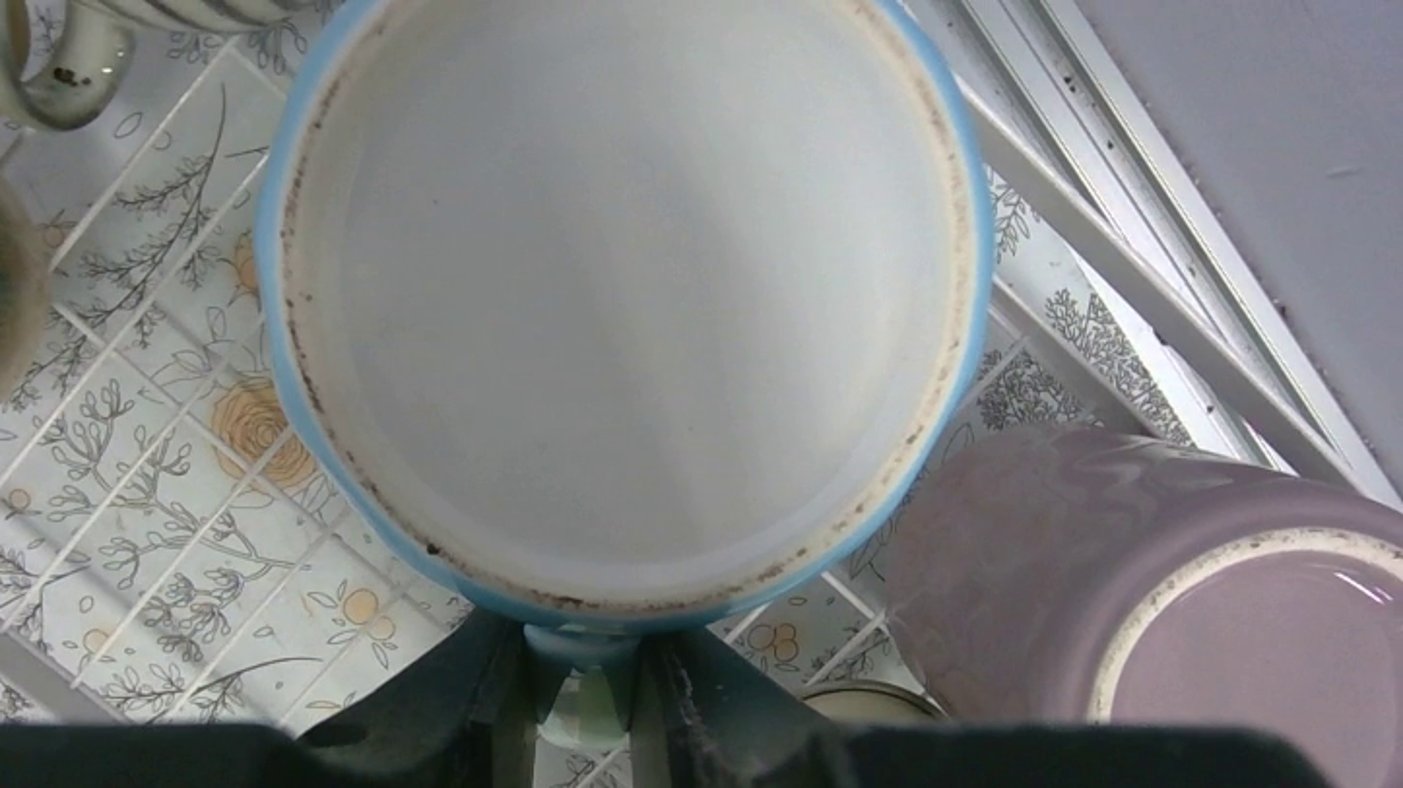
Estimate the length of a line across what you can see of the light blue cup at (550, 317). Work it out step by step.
Actual size ≈ 7.9 cm
Endpoints: (268, 317), (982, 317)
Size in pixels = 982 - 268 = 714 px
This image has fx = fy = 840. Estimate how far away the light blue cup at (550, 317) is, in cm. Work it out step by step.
Distance = focal length · actual size / size in pixels = 840 · 7.9 / 714 = 9.3 cm
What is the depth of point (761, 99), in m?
0.092
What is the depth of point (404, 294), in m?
0.095
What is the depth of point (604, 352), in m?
0.097
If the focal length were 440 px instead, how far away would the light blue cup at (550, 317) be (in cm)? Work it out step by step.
Distance = focal length · actual size / size in pixels = 440 · 7.9 / 714 = 4.9 cm
